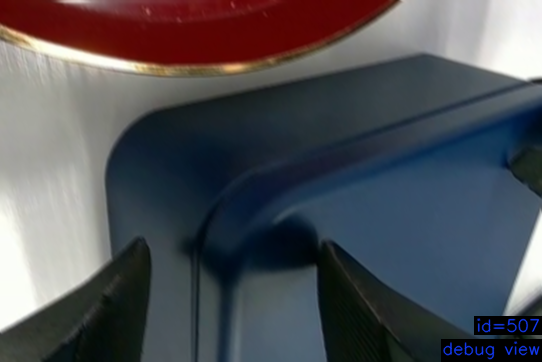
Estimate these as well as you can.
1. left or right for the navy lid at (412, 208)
right
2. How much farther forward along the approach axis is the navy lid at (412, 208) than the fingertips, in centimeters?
2.4
